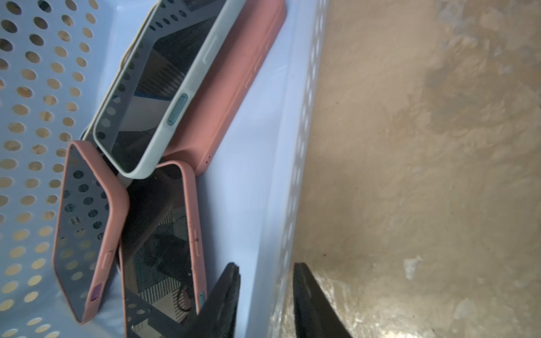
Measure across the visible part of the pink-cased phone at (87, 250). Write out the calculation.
True size ~ 13.2 cm
Opposite edges: (78, 322), (100, 155)
Size in pixels = sqrt((100 - 78)**2 + (322 - 155)**2) = 168 px
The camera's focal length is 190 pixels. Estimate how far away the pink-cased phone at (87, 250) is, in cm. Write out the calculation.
Distance from the camera = focal length * true size / size in pixels = 190 * 13.2 / 168 = 14.9 cm
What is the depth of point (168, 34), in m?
0.14
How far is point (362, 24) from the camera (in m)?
0.13
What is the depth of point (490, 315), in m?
0.10
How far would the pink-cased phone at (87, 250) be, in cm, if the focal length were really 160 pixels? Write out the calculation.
Distance from the camera = focal length * true size / size in pixels = 160 * 13.2 / 168 = 12.6 cm
